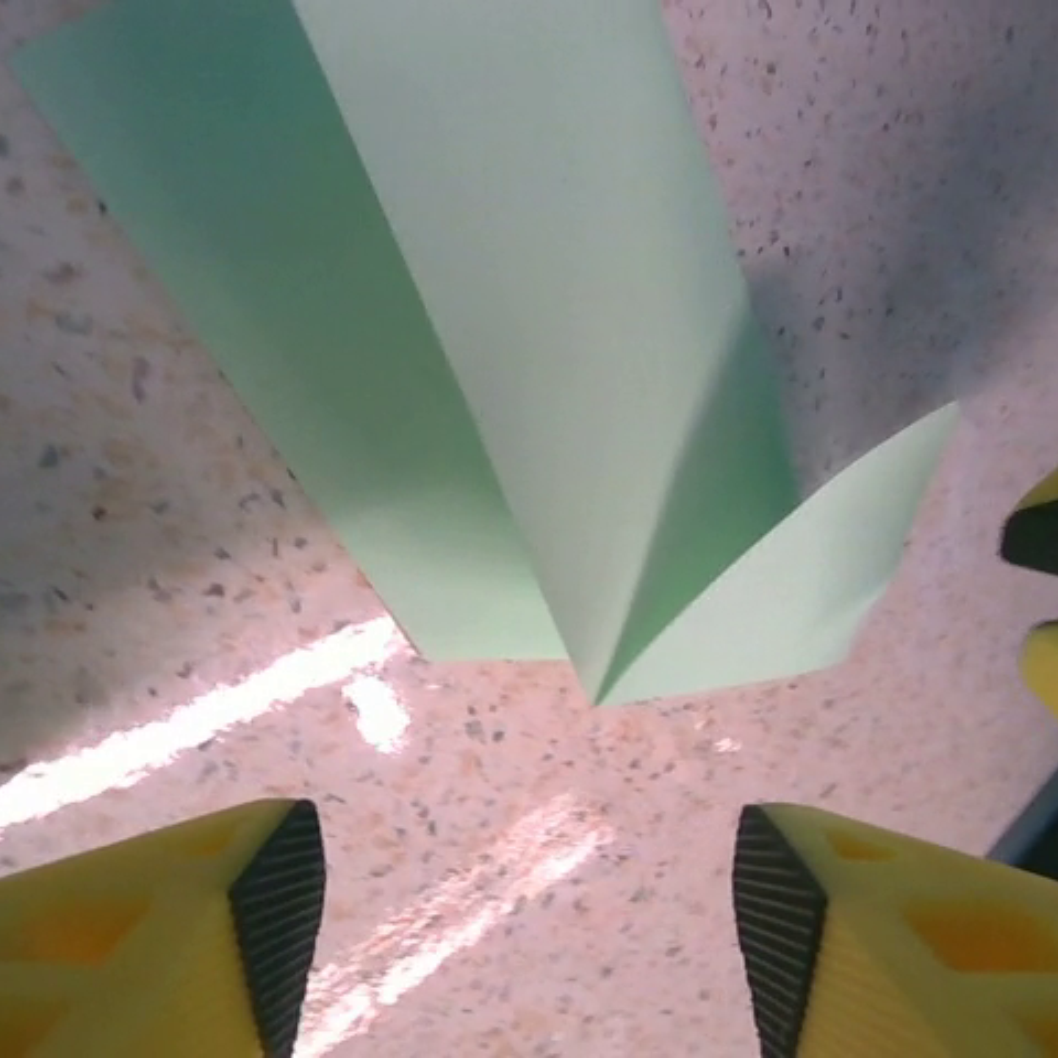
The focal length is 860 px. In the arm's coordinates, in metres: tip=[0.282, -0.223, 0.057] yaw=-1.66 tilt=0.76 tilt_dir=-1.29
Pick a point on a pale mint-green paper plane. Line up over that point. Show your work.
Pale mint-green paper plane: pixel (430, 219)
Spot straight below the gripper: (316, 705)
Error right in the picture ≈ 0.021 m
Error up in the picture ≈ 0.070 m
Picture right, in the arm's axes = (cos(yaw), sin(yaw)) = (cos(-1.66), sin(-1.66)) = (-0.089, -0.996)
Picture up, in the arm's axes = (-sin(yaw), cos(yaw)) = (0.996, -0.089)
Move = error right × picture right + error up × picture up = 0.021 × (-0.089, -0.996) + 0.070 × (0.996, -0.089) = (0.068, -0.027) m
Target = tip + move = (0.282, -0.223) + (0.068, -0.027) = (0.350, -0.250) m
Length of the move = √(0.068² + (-0.027)²) = 0.073 m
Lined up before moving (within 0.02 m)? 0.073 ≥ 0.02, so no
